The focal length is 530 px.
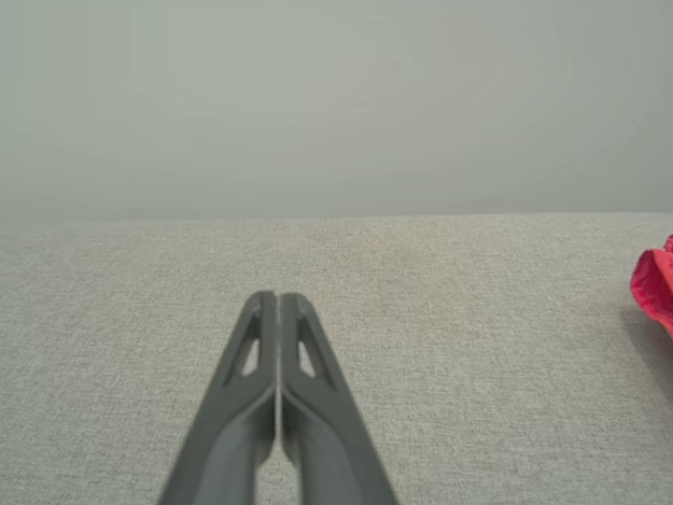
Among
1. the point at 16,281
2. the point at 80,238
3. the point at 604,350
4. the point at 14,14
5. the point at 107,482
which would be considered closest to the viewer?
the point at 107,482

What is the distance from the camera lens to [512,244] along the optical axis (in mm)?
435

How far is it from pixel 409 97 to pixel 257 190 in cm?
23.3

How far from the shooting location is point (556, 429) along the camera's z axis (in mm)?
268

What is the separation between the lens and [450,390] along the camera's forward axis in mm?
288

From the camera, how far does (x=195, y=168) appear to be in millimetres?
720

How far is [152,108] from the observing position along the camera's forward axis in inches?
26.74

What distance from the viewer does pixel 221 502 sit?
2.46 inches

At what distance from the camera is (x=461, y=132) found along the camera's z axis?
68.8cm

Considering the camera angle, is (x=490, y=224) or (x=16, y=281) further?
(x=490, y=224)

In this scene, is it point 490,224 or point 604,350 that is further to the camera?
point 490,224

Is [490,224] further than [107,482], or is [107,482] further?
[490,224]

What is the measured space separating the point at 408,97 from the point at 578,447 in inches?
19.44

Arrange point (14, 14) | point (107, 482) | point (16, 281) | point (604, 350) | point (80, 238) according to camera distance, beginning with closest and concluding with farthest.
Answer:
point (107, 482), point (604, 350), point (16, 281), point (80, 238), point (14, 14)

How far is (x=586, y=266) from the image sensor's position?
1.322 feet

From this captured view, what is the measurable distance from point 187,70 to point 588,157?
511 millimetres

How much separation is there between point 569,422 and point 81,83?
0.673m

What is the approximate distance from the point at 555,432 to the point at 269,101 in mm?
526

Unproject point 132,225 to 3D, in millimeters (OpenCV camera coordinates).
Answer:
(-191, -25, 477)

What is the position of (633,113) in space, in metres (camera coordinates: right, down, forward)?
(0.346, -0.163, 0.672)

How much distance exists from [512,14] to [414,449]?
53.3 cm

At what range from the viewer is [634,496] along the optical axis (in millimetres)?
239

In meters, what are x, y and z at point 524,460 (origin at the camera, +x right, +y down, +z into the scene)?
(0.084, 0.095, 0.252)
